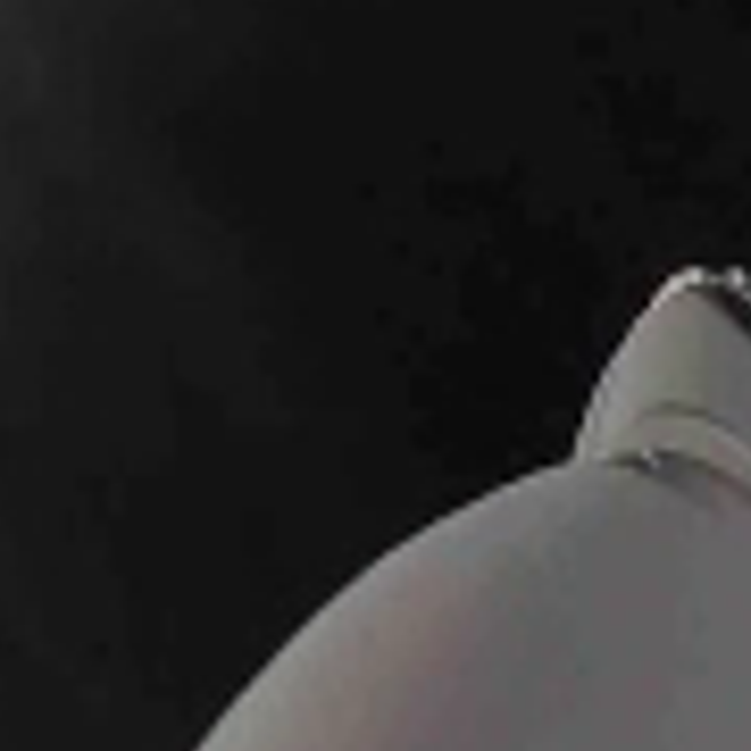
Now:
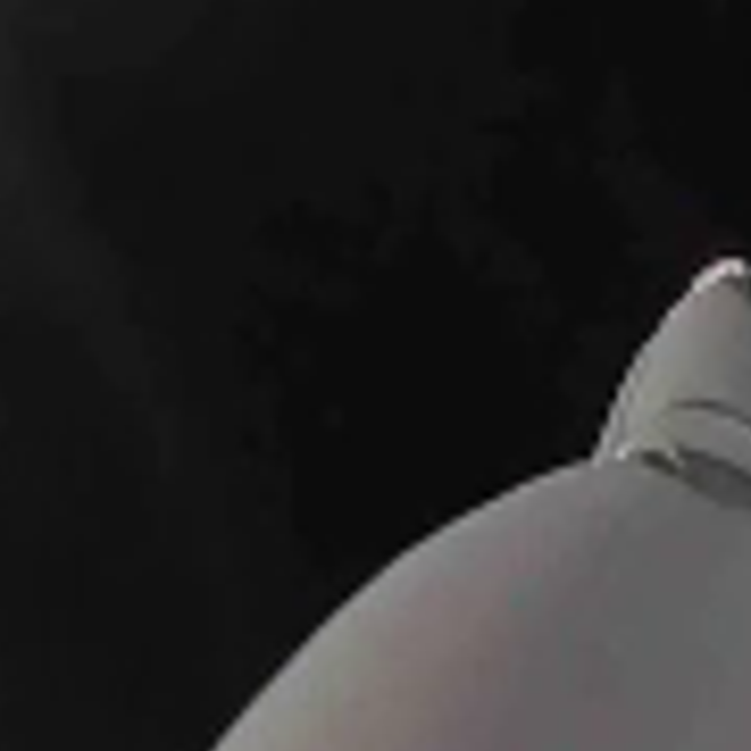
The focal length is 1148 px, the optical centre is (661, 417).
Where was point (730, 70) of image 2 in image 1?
out of view
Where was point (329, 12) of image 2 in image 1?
out of view
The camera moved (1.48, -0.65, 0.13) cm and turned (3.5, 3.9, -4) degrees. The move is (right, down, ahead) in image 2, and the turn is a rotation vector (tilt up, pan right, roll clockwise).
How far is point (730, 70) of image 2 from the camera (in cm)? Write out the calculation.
In image 1: out of view, so can't triangulate
Estimated depth ≈ 78.2 cm
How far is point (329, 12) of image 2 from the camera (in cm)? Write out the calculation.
In image 1: out of view, so can't triangulate
Estimated depth ≈ 89.5 cm
